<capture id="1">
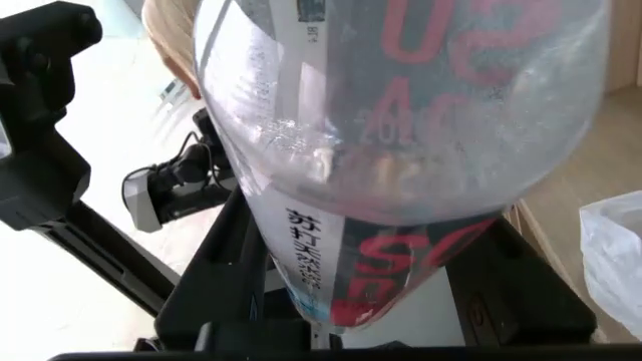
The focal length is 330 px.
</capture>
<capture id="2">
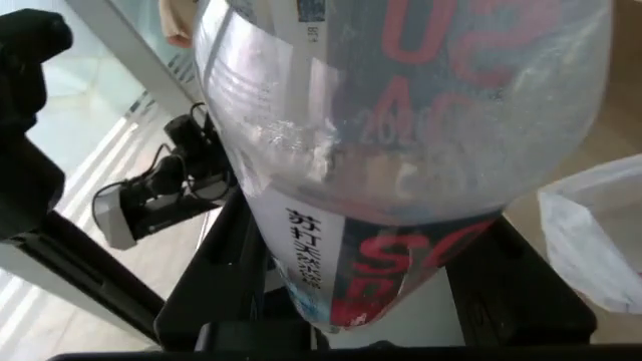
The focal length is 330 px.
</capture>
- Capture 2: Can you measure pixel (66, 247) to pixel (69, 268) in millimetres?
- Approx. 34 millimeters.
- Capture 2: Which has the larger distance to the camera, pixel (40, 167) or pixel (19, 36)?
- Pixel (40, 167).
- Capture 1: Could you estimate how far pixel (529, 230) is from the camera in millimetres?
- Approx. 615 millimeters.
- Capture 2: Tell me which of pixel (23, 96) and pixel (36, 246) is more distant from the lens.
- Pixel (36, 246).
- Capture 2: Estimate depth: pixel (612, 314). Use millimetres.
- Approx. 462 millimeters.
